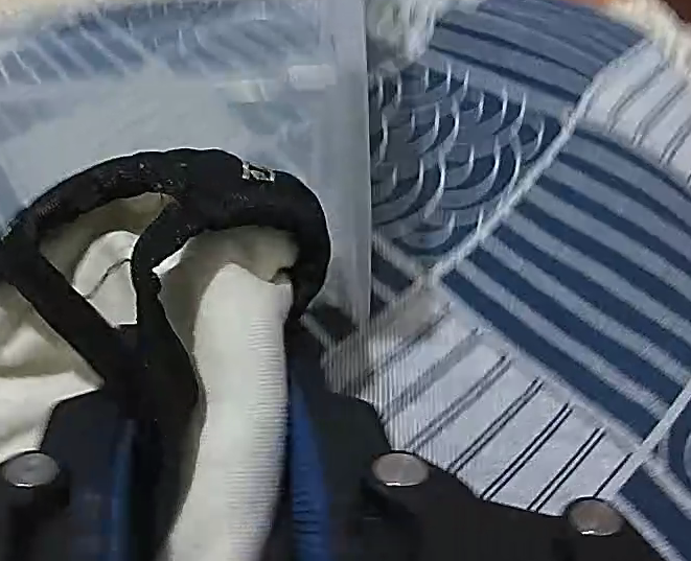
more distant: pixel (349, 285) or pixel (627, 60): Pixel (627, 60).
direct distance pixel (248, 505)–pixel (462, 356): 8 centimetres.
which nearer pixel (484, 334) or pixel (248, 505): Pixel (248, 505).
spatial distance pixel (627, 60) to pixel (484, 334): 11 centimetres.
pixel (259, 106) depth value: 11 centimetres.
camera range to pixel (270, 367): 10 centimetres.
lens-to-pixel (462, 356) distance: 15 centimetres.
